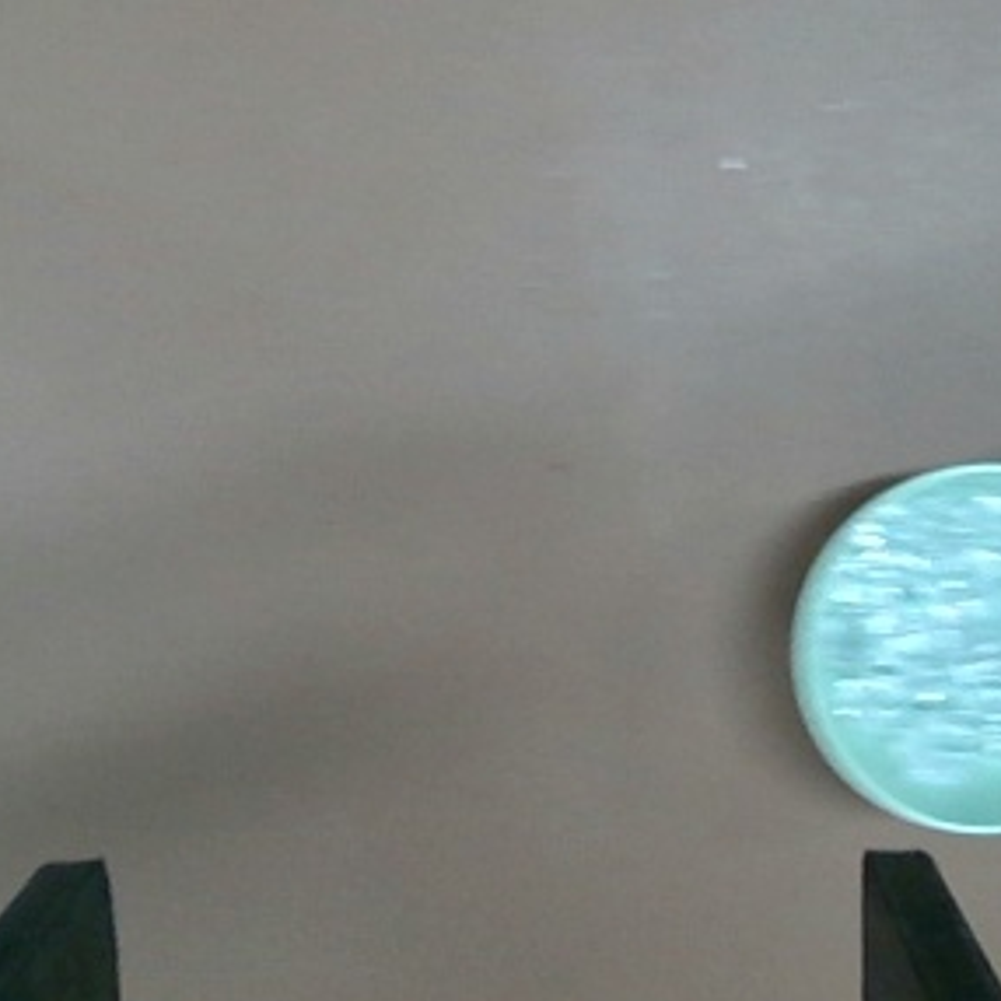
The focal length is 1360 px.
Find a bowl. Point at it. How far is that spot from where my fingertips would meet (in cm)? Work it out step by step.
Where the fingertips would meet: pixel (489, 887), depth ≈ 16.4 cm
Bowl: pixel (988, 649), depth ≈ 51.2 cm
Forward = object depth − fingertip depth = 51.2 − 16.4 = 34.8 cm
Right of the fingertips ≈ 16.6 cm
Down from the fingertips ≈ 3.7 cm
Distance = √(forward² + right² + down²) = √(34.8² + 16.6² + 3.7²) = 38.7 cm
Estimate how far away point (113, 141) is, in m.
0.526
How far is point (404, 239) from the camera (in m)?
0.528
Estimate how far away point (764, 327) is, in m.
0.530
